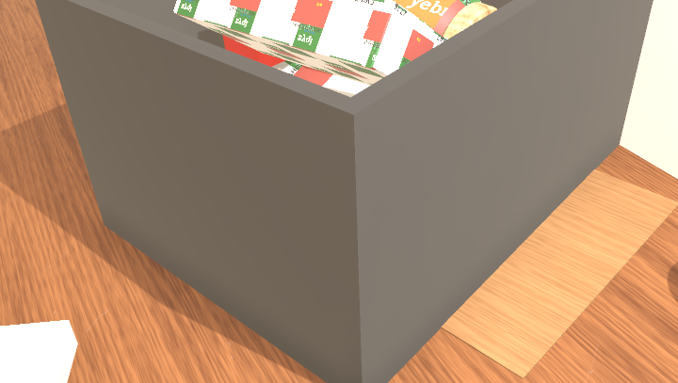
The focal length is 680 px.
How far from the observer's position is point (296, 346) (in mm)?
470

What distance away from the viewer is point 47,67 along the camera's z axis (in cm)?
88.1

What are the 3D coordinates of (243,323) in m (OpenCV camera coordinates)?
(-0.071, 0.098, 0.510)

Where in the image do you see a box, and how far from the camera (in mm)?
[305, 22], 397 mm

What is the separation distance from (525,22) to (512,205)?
153mm

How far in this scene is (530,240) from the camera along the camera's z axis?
57.2 cm

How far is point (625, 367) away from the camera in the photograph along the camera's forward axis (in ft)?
1.530

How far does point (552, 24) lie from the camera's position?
1.478 ft

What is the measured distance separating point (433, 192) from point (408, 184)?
3.3cm

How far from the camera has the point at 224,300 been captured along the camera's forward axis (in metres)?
0.514

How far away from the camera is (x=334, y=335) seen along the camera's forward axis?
427mm

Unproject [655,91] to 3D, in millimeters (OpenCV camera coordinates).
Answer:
(484, -152, 1049)

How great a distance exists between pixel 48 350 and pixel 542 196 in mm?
391

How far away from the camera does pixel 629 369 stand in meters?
0.465

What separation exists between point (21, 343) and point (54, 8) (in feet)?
0.761
